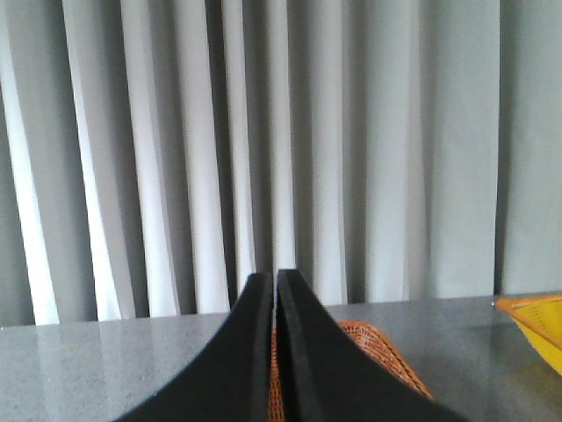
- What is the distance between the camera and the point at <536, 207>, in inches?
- about 30.9 in
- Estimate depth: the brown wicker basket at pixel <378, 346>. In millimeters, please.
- about 578 mm
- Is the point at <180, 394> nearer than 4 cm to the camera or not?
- no
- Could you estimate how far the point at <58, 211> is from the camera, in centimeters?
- about 76.5 cm
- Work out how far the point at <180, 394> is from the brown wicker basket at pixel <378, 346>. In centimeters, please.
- about 56.2 cm
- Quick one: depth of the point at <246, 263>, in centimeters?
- about 80.9 cm
